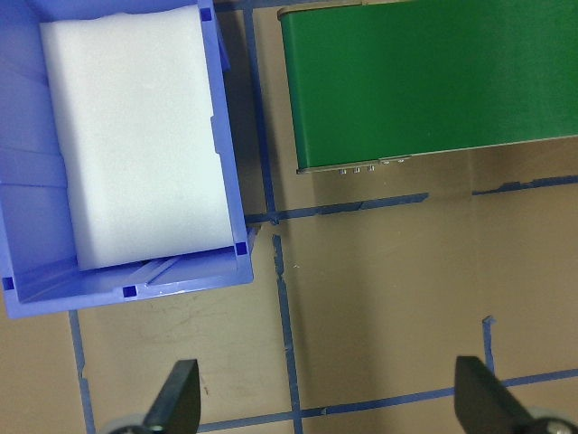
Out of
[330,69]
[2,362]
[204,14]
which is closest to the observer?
[204,14]

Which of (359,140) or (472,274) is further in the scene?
(472,274)

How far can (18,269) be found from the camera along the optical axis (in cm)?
34.6

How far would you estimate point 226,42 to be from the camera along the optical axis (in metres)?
0.459

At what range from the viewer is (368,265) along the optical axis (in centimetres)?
48.3

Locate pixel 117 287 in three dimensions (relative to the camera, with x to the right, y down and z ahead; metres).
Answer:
(-0.143, 0.058, 0.341)

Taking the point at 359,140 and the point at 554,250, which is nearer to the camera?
the point at 359,140

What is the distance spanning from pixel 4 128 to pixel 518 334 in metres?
0.575

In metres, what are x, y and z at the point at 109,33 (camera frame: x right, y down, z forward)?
(-0.188, -0.188, 0.428)

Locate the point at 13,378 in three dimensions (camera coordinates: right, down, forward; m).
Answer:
(-0.318, 0.184, 0.475)

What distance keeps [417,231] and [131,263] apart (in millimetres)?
320

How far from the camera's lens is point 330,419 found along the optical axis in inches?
19.43

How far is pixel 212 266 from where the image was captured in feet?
1.266

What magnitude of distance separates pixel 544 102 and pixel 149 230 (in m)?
0.418

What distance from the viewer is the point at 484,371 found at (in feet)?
0.420

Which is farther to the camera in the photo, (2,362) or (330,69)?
(2,362)

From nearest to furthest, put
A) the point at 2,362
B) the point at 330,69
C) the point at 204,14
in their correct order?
the point at 204,14, the point at 330,69, the point at 2,362

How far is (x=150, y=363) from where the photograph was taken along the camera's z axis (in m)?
0.481

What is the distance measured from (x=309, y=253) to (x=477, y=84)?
24.6 cm

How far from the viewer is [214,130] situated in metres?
0.348

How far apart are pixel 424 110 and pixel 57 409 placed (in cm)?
52.0

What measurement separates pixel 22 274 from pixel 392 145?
0.351 m

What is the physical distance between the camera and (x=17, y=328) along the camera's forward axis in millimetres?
471
